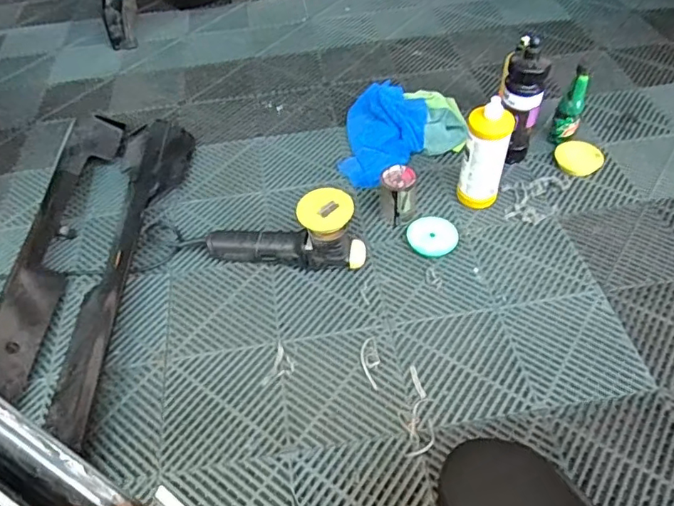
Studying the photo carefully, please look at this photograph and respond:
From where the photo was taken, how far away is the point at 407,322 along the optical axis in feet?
3.130

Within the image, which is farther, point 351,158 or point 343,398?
point 351,158

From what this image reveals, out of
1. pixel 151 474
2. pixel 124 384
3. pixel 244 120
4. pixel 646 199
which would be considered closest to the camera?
pixel 151 474

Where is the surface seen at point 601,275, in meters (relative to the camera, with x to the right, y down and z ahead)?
(0.487, 0.041, 0.995)

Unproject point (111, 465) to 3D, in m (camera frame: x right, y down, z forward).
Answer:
(-0.338, 0.318, 0.811)

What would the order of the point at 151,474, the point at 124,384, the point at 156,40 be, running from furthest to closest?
the point at 156,40 → the point at 124,384 → the point at 151,474

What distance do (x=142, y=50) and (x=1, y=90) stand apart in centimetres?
39.0

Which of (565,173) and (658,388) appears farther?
(565,173)

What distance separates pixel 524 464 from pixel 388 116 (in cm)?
88.1

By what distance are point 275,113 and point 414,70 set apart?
40.6cm

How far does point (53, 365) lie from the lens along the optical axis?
3.074 feet

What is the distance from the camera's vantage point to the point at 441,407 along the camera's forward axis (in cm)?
85.5

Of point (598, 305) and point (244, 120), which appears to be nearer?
point (598, 305)

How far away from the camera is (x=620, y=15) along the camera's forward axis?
147.5cm

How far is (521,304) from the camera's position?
0.967m

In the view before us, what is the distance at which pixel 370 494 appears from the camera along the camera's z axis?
778 millimetres

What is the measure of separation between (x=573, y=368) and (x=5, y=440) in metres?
0.815

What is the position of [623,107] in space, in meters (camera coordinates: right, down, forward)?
(0.683, -0.346, 1.292)

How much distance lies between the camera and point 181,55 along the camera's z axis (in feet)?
5.126

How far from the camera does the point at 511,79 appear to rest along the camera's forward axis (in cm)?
107.5

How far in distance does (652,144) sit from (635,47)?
1.357 feet

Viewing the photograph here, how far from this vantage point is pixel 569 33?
4.935ft

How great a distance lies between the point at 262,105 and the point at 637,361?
102.1 cm
